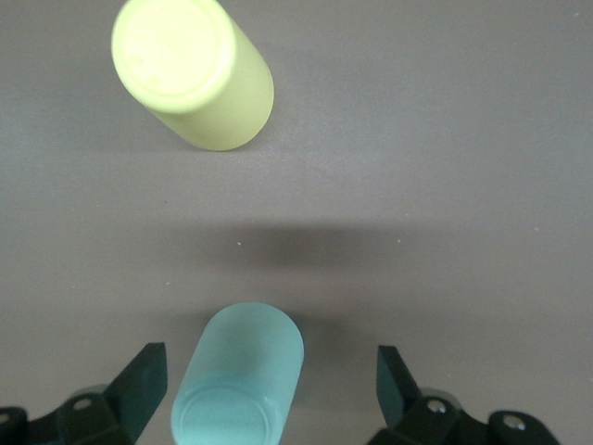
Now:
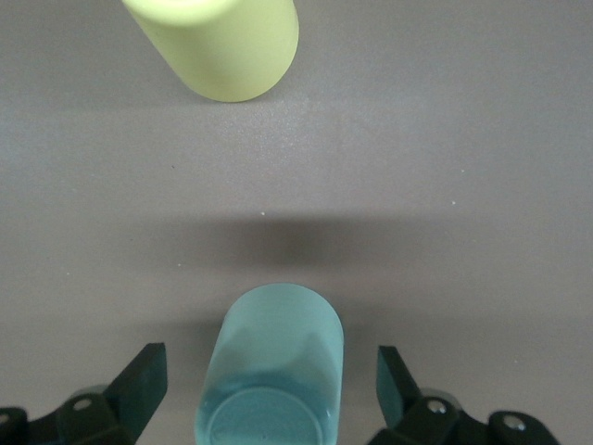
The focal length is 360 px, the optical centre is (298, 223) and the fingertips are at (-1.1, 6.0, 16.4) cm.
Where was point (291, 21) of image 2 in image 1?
[265, 95]
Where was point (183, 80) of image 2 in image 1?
[177, 132]
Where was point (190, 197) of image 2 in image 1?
[180, 225]
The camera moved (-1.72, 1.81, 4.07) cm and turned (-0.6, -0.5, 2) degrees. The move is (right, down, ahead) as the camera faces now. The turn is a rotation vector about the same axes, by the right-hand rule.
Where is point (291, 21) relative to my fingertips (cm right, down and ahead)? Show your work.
In image 1: (265, 95)
Lens distortion: small
Corrected for the turn = (265, 95) rotated by (0.6, 0.5, -2) degrees = (264, 92)
Disparity in y = 92 - 21 = 71 px
Pixels from centre = 92 - 223 = -131 px
Depth = (focal length · move down - pixels from centre · move ahead) / disparity = (360 · 1.81 - (-131) · 4.07) / 71 = (651.6 - (-533.17)) / 71 = 1184.77 / 71 = 16.7 cm
Right of the camera = (x - centre x) · depth / focal length = (291 - 298) · 16.7 / 360 = -0.3 cm
Down from the camera = (y - centre y) · depth / focal length = (21 - 223) · 16.7 / 360 = -9.4 cm
From the fingertips = (right, down, depth) - fingertips = (-0.3, -9.4, 16.7) - (-1.1, 6.0, 16.4) = (0.8, -15.4, 0.3) cm
Between the fingers? no
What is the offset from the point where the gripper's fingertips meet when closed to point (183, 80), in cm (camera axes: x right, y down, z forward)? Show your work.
In image 1: (177, 132)
Lens distortion: small
Corrected for the turn = (177, 132) rotated by (0.6, 0.5, -2) degrees = (177, 132)
Disparity in y = 132 - 80 = 52 px
Pixels from centre = 132 - 223 = -91 px
Depth = (focal length · move down - pixels from centre · move ahead) / disparity = (360 · 1.81 - (-91) · 4.07) / 52 = (651.6 - (-370.37)) / 52 = 1021.97 / 52 = 19.7 cm
Right of the camera = (x - centre x) · depth / focal length = (183 - 298) · 19.7 / 360 = -6.3 cm
Down from the camera = (y - centre y) · depth / focal length = (80 - 223) · 19.7 / 360 = -7.8 cm
From the fingertips = (right, down, depth) - fingertips = (-6.3, -7.8, 19.7) - (-1.1, 6.0, 16.4) = (-5.2, -13.8, 3.3) cm
Between the fingers? no
